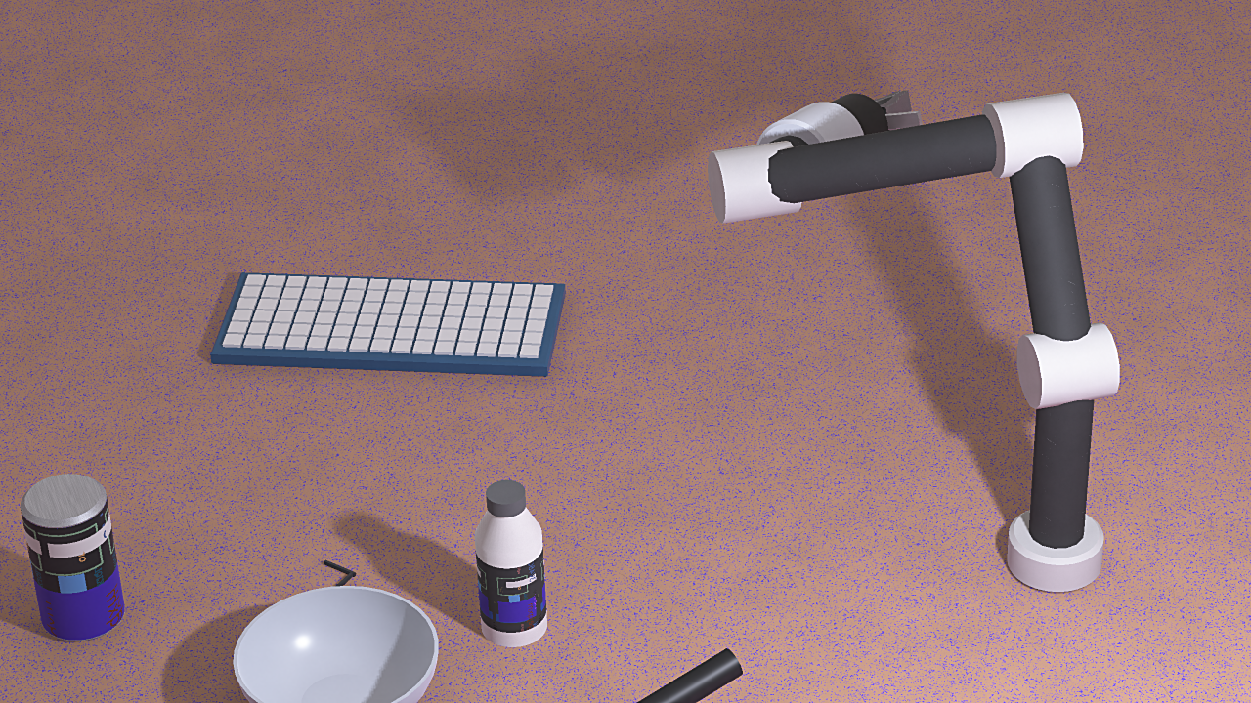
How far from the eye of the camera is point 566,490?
249.5 cm

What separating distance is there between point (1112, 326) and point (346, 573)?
0.73 meters

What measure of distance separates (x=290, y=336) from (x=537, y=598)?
0.46 m

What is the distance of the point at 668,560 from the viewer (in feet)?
7.92

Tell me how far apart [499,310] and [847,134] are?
16.07 inches

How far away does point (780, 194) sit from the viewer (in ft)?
7.67

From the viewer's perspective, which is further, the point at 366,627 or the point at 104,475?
the point at 104,475

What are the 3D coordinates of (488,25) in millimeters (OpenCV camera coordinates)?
(-144, -343, 3151)

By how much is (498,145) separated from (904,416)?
0.59m

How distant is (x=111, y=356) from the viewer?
267.3cm

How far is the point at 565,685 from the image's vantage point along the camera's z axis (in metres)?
2.29

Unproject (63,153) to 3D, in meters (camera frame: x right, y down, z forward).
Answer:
(-0.557, -0.196, 2.963)

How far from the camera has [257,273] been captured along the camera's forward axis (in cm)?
275.1

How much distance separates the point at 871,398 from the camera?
258.8cm

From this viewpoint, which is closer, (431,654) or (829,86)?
(431,654)

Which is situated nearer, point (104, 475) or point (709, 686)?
point (709, 686)

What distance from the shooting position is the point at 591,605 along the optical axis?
2372 millimetres
